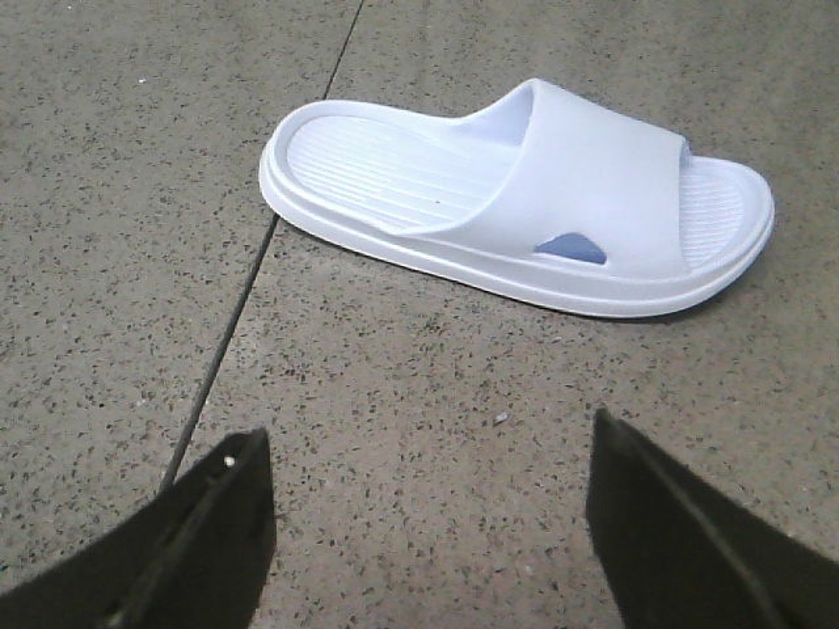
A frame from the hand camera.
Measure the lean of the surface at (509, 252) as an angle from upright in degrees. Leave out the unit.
13
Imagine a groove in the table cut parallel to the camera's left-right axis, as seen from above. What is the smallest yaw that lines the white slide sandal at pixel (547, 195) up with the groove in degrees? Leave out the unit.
12
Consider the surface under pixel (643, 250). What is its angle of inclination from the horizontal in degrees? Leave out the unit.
41
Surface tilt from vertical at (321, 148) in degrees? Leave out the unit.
80
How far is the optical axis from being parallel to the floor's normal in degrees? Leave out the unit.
38
